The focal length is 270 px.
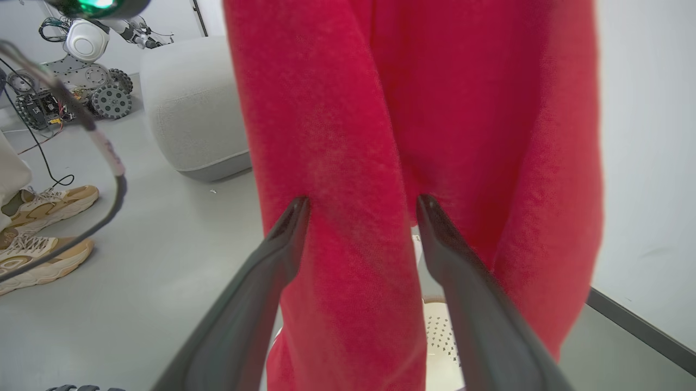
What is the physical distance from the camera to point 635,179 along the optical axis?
38.8 centimetres

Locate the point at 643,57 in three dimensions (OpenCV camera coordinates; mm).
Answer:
(392, -181, 332)

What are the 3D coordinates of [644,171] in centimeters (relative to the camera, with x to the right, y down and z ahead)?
(43.7, -3.3, 37.6)

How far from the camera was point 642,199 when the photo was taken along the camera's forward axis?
1.273 ft

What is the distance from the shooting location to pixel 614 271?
0.454 m

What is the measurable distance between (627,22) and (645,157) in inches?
7.41

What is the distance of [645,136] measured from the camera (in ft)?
1.186

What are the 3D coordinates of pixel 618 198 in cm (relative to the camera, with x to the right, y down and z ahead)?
(43.5, 0.8, 41.6)

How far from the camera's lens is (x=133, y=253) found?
0.618 metres

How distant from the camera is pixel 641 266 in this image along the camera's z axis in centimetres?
41.7

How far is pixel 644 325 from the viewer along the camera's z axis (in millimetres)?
429

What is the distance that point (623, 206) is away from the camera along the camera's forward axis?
1.353 ft

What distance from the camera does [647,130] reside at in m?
0.357
